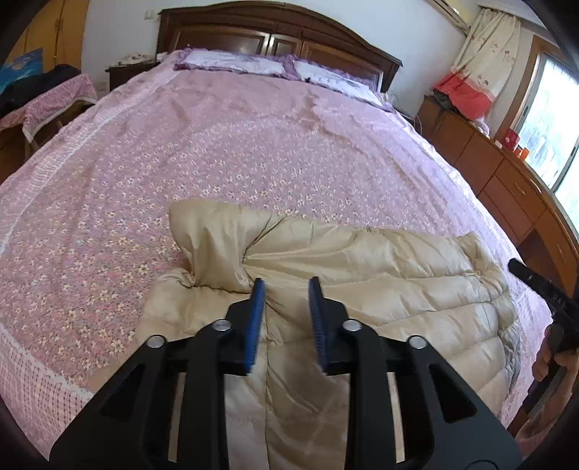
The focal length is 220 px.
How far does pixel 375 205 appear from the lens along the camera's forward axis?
352 mm

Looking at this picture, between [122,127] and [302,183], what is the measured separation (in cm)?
42.6

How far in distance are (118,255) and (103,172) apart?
0.573 feet

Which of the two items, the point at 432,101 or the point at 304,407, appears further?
the point at 432,101

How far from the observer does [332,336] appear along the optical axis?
0.238 ft

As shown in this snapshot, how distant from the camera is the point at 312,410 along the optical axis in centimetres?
9.3

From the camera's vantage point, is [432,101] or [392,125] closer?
[392,125]

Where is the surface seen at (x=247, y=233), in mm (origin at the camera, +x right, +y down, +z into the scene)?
(-28, 2, 156)

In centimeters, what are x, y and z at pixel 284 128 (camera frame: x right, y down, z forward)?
(-0.4, -24.3, 48.1)

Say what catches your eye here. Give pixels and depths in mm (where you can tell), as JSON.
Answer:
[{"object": "dark wooden headboard", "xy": [274, 32]}, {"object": "cloth-covered table", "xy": [47, 101]}, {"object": "pink floral cover", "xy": [216, 152], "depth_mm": 340}, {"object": "wooden dresser", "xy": [507, 173]}]

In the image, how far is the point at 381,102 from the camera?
1329 millimetres

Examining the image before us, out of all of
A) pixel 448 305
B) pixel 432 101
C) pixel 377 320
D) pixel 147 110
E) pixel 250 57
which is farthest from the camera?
pixel 432 101

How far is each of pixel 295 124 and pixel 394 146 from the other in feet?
1.239

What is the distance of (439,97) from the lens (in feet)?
4.555

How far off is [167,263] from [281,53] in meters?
1.704

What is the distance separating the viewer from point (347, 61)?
1316 millimetres

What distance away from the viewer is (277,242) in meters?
0.163

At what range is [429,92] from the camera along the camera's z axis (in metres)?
1.546
